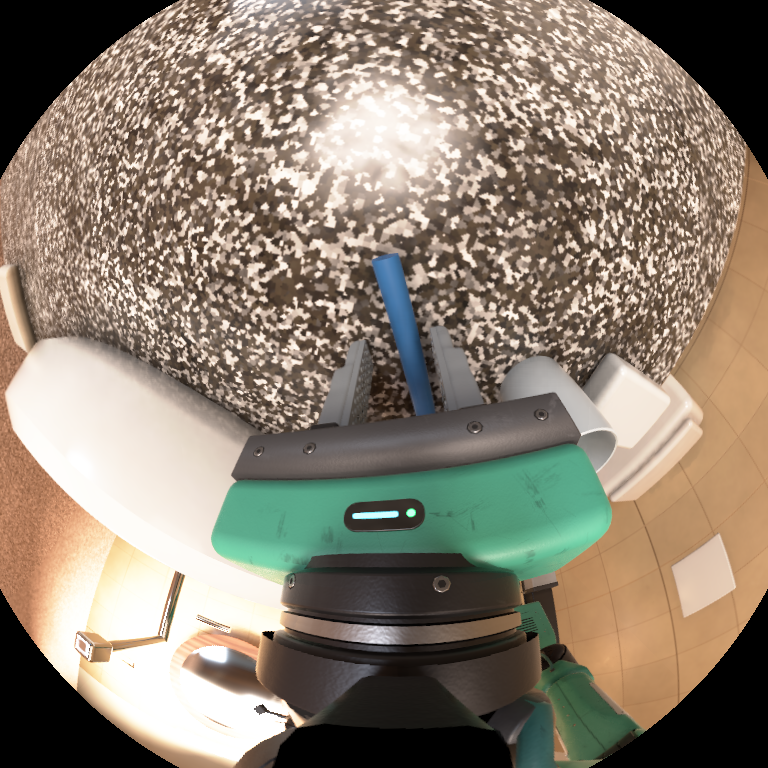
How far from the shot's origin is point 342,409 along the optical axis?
0.110m

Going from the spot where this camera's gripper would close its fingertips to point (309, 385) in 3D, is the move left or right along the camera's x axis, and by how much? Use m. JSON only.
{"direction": "left", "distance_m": 0.067}

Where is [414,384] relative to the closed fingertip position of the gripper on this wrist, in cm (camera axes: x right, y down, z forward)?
(1.0, 2.4, 1.0)

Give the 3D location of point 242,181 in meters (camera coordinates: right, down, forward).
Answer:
(-0.083, -0.119, 0.105)

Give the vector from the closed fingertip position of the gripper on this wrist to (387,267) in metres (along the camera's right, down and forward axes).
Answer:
(-0.008, -0.037, -0.036)

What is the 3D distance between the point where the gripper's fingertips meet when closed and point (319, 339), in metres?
0.055

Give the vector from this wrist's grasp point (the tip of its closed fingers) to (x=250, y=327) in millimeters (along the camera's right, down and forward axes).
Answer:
(-105, -17, 4)

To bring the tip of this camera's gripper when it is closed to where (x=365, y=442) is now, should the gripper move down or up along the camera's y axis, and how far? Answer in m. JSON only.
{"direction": "down", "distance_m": 0.040}

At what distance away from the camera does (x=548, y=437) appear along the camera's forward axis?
2.36 inches

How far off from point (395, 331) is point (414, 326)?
12 mm

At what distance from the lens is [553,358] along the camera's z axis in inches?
6.71

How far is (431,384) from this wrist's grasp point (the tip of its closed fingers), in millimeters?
44

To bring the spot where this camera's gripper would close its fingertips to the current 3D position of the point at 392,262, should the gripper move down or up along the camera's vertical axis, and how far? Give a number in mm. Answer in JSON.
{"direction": "up", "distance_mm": 40}

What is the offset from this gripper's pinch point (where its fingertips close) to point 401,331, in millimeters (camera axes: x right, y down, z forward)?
(0, -7, -13)

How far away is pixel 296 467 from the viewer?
7.3 centimetres

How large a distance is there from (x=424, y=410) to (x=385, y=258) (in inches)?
4.24

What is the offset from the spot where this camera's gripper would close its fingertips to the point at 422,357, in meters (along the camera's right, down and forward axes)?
(0.014, 0.006, 0.001)

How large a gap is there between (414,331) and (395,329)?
11 millimetres

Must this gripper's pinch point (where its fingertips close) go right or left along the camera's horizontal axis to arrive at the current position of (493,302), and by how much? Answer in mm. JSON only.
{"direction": "right", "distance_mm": 58}

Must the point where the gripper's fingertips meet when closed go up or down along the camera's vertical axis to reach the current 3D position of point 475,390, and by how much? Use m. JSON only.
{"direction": "down", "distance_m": 0.026}
